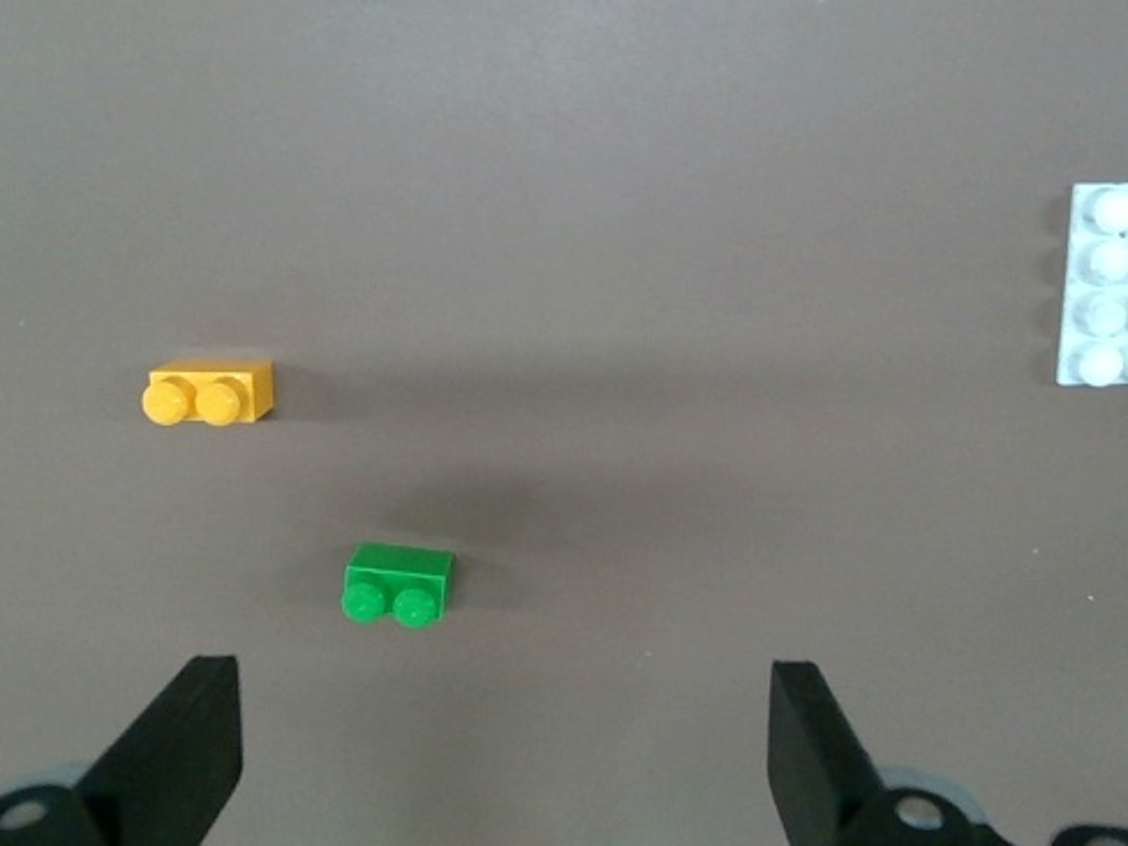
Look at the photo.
Can I get the width of the green two-stud plastic brick seen at (403,583)? Roughly is fine. Say it as you would aloud.
six centimetres
What's the biggest dimension of the yellow block seen at (193,389)? Roughly is fine. Say it as you would aloud.
seven centimetres
How far apart are the green two-stud plastic brick seen at (403,583) and the yellow block seen at (193,389) in real space, point to point? Roughly is fine. Say it as you would aloud.
seventeen centimetres
